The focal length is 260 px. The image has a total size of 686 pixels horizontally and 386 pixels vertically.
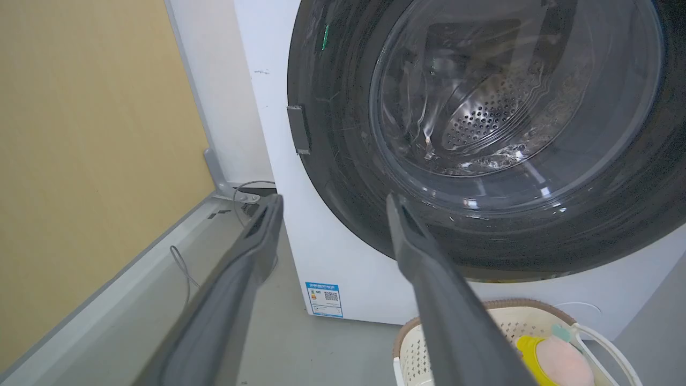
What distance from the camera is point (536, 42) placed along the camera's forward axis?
0.290 metres

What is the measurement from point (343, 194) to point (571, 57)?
319 mm

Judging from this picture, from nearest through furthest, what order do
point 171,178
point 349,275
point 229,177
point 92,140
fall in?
point 349,275, point 92,140, point 171,178, point 229,177

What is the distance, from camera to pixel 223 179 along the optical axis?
1.102m

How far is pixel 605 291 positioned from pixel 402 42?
0.509 meters

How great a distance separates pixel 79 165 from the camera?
0.605 m

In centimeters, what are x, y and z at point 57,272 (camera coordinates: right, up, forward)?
(-65.9, -20.4, 57.5)

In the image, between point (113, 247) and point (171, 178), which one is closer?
point (113, 247)

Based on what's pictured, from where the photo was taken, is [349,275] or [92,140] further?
[92,140]

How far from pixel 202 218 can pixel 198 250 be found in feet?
0.674

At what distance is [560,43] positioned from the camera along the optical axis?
284mm

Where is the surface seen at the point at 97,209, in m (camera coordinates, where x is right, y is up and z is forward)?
(-0.625, -0.062, 0.652)

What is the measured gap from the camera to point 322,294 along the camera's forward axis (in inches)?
21.31

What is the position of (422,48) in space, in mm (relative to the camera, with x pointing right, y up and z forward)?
(98, 164, 311)

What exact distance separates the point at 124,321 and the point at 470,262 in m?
0.852

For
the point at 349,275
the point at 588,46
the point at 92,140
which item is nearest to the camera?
the point at 588,46

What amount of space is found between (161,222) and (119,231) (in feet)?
0.450

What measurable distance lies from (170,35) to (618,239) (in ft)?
3.786

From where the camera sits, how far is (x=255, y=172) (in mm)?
1089

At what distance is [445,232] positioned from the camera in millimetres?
375

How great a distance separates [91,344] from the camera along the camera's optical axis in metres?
0.616

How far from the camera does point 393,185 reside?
15.01 inches
